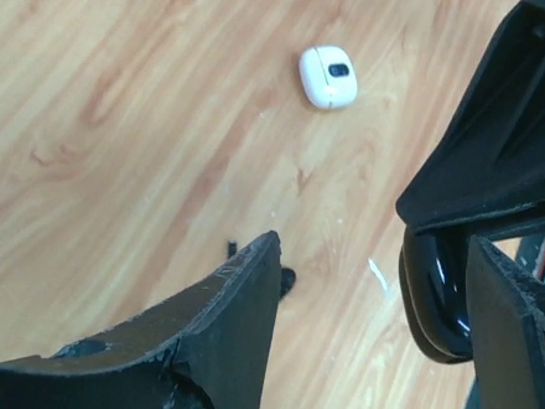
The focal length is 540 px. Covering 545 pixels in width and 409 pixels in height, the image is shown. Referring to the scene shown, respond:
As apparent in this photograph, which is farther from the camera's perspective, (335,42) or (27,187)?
(335,42)

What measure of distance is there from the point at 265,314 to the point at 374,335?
311mm

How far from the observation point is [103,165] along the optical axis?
414 millimetres

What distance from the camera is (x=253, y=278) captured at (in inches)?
4.57

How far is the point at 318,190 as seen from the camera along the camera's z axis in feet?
1.443

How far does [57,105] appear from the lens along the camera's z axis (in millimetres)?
418

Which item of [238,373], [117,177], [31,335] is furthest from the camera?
[117,177]

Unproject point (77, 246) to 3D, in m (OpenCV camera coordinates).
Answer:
(-0.130, 0.028, 0.398)

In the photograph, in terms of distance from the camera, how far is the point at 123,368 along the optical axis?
0.065 meters

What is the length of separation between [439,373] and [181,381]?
1.292 feet

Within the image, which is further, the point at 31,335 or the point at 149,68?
the point at 149,68

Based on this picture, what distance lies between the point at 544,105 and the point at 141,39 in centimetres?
36.4

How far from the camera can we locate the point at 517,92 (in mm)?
153

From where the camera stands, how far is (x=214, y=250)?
1.358 feet

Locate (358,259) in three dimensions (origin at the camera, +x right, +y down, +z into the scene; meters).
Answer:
(0.071, 0.045, 0.433)

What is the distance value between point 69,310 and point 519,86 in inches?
13.01

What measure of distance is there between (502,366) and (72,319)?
338 mm

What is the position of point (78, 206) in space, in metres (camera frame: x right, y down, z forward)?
(-0.131, 0.001, 0.405)

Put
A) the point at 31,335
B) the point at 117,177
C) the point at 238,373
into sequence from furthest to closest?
the point at 117,177, the point at 31,335, the point at 238,373

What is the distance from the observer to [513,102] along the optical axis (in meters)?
0.153

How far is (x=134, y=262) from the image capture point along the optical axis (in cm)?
40.2

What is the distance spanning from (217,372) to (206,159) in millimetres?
346

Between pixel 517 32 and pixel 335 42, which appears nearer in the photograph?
pixel 517 32
